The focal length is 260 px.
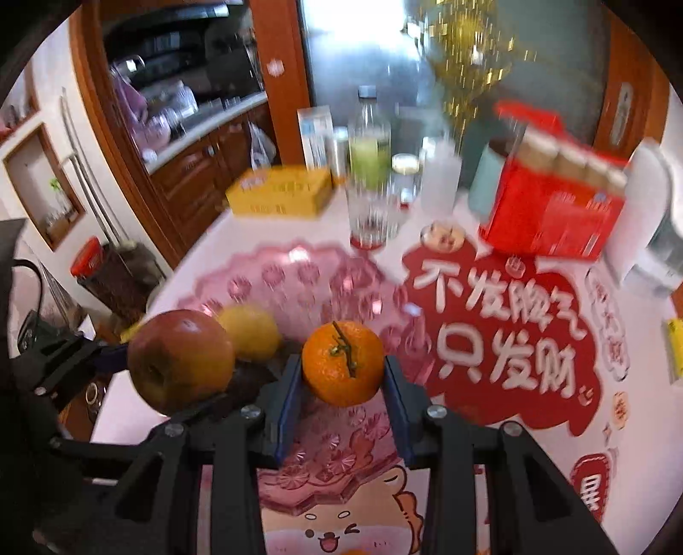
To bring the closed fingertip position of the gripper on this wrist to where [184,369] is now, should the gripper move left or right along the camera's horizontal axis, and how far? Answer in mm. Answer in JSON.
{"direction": "left", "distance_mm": 79}

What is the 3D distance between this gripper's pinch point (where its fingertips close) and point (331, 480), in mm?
107

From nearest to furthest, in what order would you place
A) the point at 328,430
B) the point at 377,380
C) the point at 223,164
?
the point at 377,380, the point at 328,430, the point at 223,164

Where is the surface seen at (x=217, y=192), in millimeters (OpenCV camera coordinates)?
(-717, -585, 1295)

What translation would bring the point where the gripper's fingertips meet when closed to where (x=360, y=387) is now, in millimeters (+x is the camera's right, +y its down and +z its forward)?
(6, 1, -28)

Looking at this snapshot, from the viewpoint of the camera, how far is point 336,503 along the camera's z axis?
141 mm

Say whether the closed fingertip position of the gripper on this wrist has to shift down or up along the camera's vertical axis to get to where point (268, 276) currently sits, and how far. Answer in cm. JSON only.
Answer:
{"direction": "up", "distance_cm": 5.7}

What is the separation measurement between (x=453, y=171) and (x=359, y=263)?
0.241 metres

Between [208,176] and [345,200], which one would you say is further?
[208,176]

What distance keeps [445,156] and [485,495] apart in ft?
1.480

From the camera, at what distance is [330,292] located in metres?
0.297

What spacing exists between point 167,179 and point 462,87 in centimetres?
121.1

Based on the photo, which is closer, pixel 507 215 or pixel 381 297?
pixel 381 297

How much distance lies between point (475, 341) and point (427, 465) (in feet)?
0.828

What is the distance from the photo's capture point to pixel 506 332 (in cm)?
28.2

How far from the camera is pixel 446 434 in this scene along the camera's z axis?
6.6 cm

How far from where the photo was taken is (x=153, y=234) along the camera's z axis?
927 millimetres

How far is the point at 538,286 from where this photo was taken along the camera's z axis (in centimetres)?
31.8

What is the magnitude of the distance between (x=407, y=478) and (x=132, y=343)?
253 millimetres

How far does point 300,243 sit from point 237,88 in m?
1.779

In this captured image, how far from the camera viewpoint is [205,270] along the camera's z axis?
386mm

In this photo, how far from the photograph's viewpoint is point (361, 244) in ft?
1.281

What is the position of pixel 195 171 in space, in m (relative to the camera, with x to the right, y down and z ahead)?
(-0.766, -0.637, 1.093)

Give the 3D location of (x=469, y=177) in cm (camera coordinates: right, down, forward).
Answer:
(26.2, -23.9, 45.3)

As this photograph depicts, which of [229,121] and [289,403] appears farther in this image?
[229,121]

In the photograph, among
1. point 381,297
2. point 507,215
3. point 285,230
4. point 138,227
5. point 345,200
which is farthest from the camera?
point 138,227

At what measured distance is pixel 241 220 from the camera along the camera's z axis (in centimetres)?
45.8
